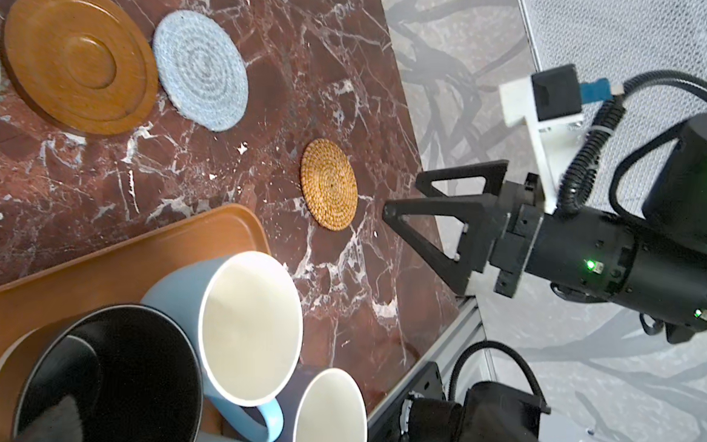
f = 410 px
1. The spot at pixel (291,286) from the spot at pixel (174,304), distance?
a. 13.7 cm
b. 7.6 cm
b. 7.6 cm
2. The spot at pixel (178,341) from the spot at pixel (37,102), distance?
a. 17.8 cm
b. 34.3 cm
a. 17.8 cm
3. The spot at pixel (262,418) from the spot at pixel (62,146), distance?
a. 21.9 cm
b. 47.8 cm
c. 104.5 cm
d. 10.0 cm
a. 21.9 cm
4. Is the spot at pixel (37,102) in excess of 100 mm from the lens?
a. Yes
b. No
a. Yes
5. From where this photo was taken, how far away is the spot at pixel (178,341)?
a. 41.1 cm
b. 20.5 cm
b. 20.5 cm
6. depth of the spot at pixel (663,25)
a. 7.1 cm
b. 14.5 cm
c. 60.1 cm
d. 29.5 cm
c. 60.1 cm
